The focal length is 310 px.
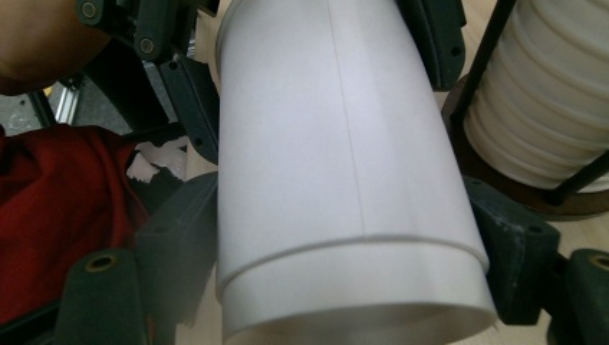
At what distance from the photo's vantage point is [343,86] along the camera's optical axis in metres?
0.067

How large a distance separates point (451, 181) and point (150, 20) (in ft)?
0.335

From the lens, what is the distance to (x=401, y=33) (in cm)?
8.7

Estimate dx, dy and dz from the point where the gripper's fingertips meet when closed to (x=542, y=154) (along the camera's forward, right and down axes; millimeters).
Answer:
(26, 98, -14)

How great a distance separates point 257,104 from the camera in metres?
0.072

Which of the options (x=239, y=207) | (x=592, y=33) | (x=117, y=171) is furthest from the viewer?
(x=117, y=171)

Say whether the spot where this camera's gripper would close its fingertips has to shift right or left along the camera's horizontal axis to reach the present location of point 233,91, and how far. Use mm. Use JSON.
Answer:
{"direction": "left", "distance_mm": 27}

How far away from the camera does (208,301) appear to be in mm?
178

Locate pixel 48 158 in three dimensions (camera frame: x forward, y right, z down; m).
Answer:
(0.260, -0.215, -0.011)

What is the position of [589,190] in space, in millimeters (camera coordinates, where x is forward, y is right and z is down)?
(155, 143, 9)

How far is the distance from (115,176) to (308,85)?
278mm

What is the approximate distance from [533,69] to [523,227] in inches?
3.62

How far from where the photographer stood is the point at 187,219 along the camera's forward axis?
0.219 feet

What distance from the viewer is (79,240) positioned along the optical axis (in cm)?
23.0

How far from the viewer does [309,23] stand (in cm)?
7.8

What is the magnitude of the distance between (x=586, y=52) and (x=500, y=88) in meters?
0.039

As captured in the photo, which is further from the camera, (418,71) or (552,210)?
(552,210)

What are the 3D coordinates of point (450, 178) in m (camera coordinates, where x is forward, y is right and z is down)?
(0.065, 0.031, 0.001)

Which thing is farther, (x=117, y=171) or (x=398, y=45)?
(x=117, y=171)

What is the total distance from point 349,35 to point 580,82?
9.2 centimetres

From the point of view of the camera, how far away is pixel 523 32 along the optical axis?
12.1cm

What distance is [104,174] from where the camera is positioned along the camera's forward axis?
0.283 m

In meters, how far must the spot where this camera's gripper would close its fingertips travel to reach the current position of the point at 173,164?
0.249

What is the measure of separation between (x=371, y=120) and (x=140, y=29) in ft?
0.282

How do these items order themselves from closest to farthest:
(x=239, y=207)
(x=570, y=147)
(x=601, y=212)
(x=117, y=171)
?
(x=239, y=207) < (x=570, y=147) < (x=601, y=212) < (x=117, y=171)

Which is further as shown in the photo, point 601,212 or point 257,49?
point 601,212

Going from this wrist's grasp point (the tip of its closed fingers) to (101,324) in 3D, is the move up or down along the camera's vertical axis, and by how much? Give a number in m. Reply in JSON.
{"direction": "down", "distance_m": 0.017}
